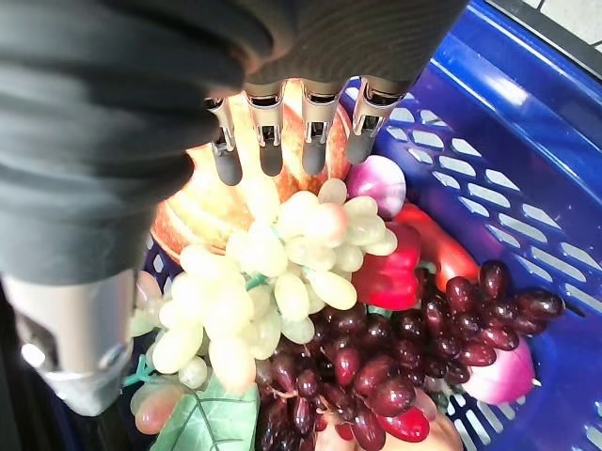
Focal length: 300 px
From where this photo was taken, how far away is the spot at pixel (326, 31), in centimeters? 6.3 centimeters
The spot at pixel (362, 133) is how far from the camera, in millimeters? 143 millimeters
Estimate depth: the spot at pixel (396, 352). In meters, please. 0.229 meters
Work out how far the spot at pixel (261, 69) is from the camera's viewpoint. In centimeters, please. 7.5 centimeters
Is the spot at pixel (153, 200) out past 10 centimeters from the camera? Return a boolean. false
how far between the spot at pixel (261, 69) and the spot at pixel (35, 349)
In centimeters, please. 8.3 centimeters
